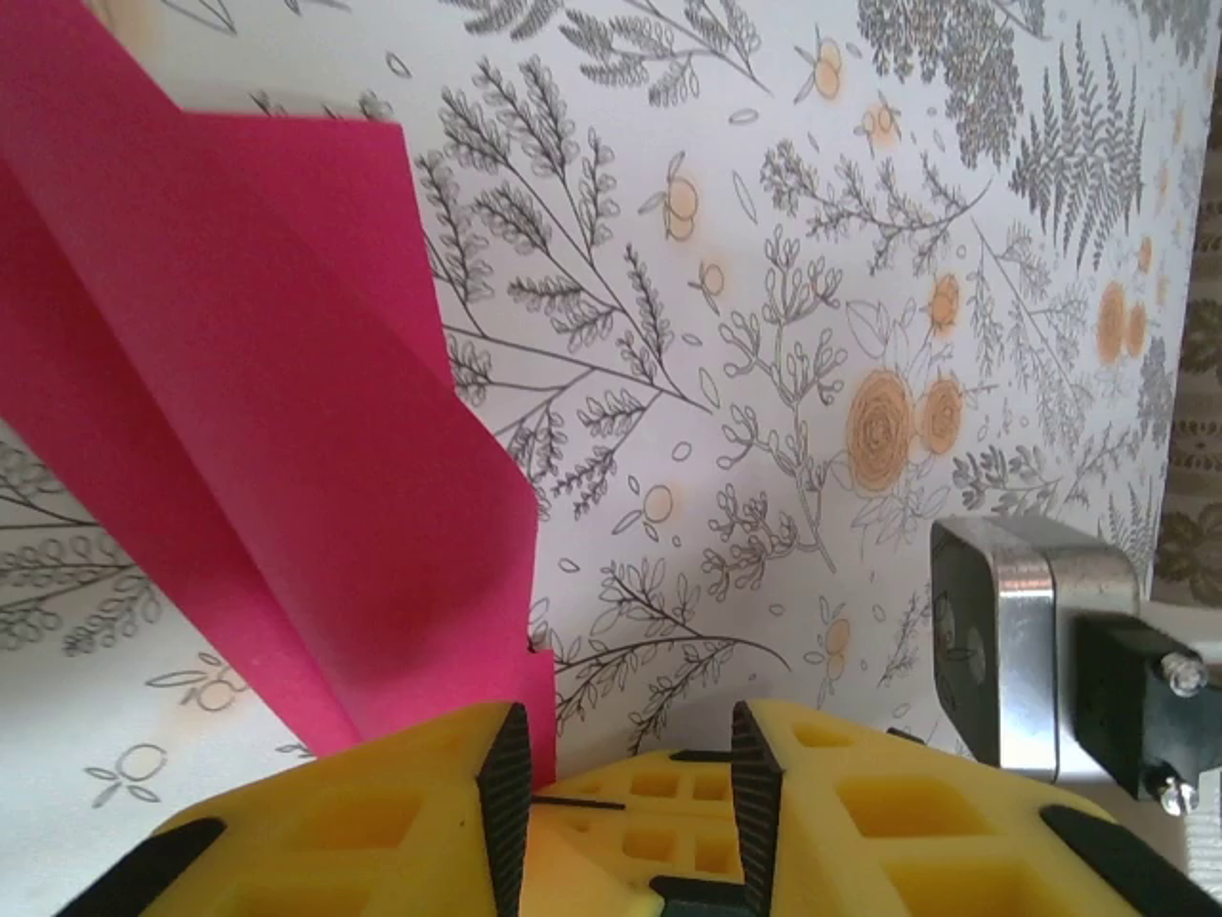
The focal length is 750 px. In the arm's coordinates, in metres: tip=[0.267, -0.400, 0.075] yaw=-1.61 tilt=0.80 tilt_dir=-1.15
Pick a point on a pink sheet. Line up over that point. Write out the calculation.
Pink sheet: pixel (218, 306)
Spot straight below the gripper: (442, 635)
Error right in the picture ≈ -0.032 m
Error up in the picture ≈ 0.054 m
Picture right, in the arm's axes = (cos(yaw), sin(yaw)) = (cos(-1.61), sin(-1.61)) = (-0.039, -0.999)
Picture up, in the arm's axes = (-sin(yaw), cos(yaw)) = (0.999, -0.039)
Move = error right · picture right + error up · picture up = -0.032 · (-0.039, -0.999) + 0.054 · (0.999, -0.039) = (0.055, 0.030) m
Target = tip + move = (0.267, -0.400) + (0.055, 0.030) = (0.322, -0.370) m
Length of the move = √(0.055² + 0.030²) = 0.063 m
Lined up before the move (within 0.02 m)? 0.063 ≥ 0.02, so no
